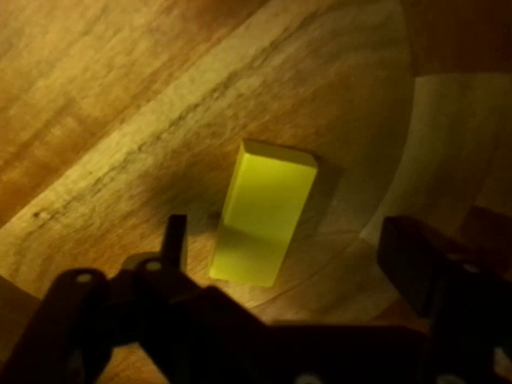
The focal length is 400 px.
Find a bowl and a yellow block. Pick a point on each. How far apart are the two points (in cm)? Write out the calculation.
Bowl: at (73, 130), depth ≈ 15.1 cm
Yellow block: at (265, 211), depth ≈ 15.7 cm
Difference in the image plane ≈ 7.9 cm
Depth difference = 15.7 - 15.1 = 0.6 cm
Straight-line distance = sqrt(difference in the image plane^2 + depth difference^2) = sqrt(7.9^2 + 0.6^2) = 7.9 cm
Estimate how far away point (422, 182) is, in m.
0.158
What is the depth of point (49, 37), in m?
0.135
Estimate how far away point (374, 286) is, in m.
0.174
